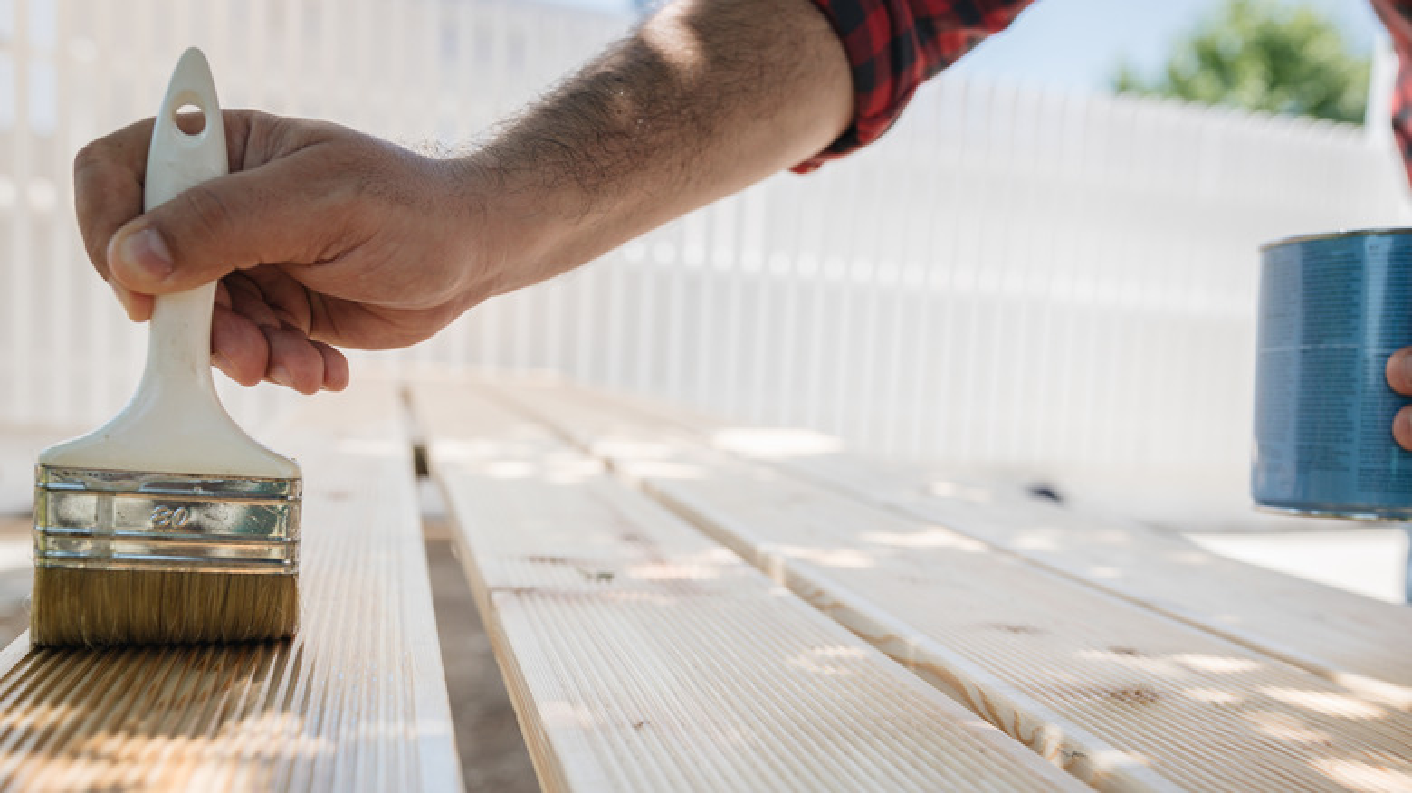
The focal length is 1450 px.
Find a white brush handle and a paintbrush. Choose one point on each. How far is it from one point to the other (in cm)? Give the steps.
White brush handle: pixel (178, 328), depth ≈ 52.2 cm
Paintbrush: pixel (171, 468), depth ≈ 50.4 cm
Gap in the image plane ≈ 5.0 cm
Depth gap = 52.2 − 50.4 = 1.8 cm
Straight-line distance = √(gap in the image plane² + depth gap²) = √(5.0² + 1.8²) = 5.3 cm
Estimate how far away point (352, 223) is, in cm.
55.6
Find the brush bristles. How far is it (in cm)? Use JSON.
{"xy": [160, 607], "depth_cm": 51.4}
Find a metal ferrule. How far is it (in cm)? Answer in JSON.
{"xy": [165, 522], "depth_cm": 51.1}
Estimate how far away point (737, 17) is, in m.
0.754
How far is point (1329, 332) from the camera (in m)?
0.543
